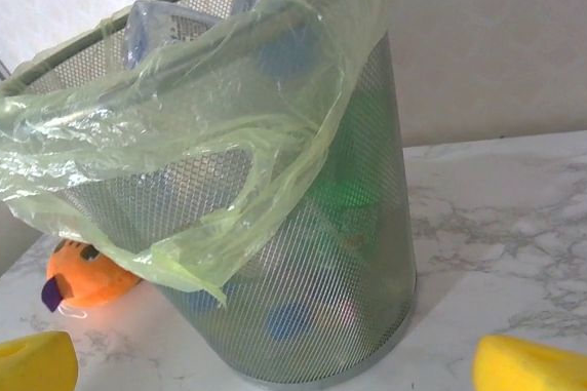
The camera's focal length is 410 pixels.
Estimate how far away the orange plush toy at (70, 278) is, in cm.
47.3
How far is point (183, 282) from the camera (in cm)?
21.5
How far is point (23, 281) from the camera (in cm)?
62.3
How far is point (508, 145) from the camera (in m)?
0.476
